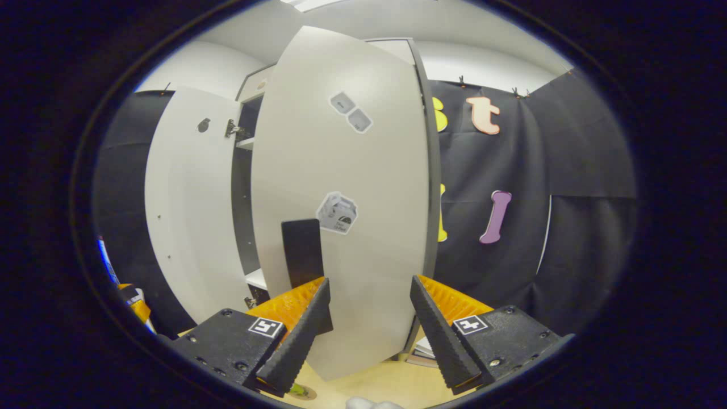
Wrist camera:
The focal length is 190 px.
range to the point at (x=508, y=132) (cm): 61
the point at (x=387, y=200) z-depth (cm): 26
the point at (x=420, y=145) camera range (cm): 26
the point at (x=387, y=200) / the point at (x=242, y=105) distance (cm): 54
more distant: the point at (x=241, y=95) or the point at (x=479, y=149): point at (x=479, y=149)
deeper of the point at (x=418, y=203) and the point at (x=242, y=105): point at (x=242, y=105)
d(the point at (x=418, y=203), the point at (x=508, y=132)) (cm): 84
